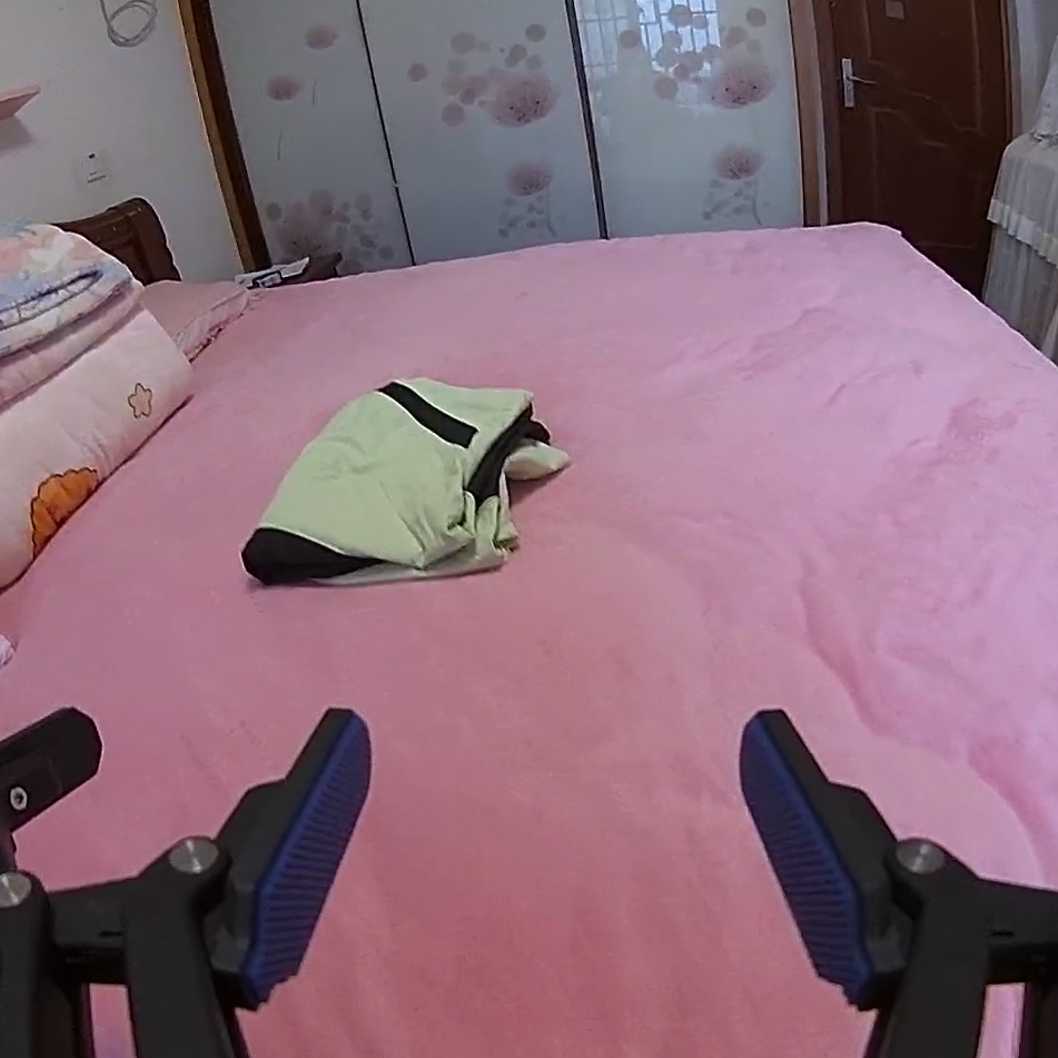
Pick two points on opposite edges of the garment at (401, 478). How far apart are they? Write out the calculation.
Real size ≈ 31.6 cm
Edges: (278, 489), (565, 465)
Size in pixels = √((565 - 278)² + (489 - 465)²) = 288 px
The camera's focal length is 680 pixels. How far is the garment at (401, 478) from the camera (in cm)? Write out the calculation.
Depth = focal length × real size / size in pixels = 680 × 31.6 / 288 = 74.6 cm
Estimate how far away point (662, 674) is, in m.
0.499
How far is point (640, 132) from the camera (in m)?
1.947
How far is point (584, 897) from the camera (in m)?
0.367
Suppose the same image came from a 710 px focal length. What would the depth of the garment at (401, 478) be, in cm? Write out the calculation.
Depth = focal length × real size / size in pixels = 710 × 31.6 / 288 = 77.9 cm
